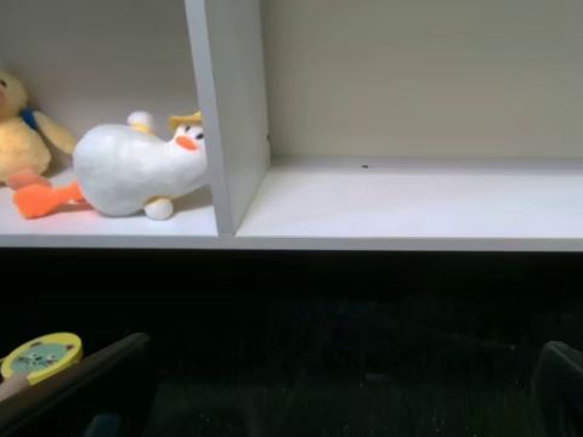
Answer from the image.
The rattle @ (33, 359): nearer than 20 centimeters to the end effector's fingertips? (yes/no) no
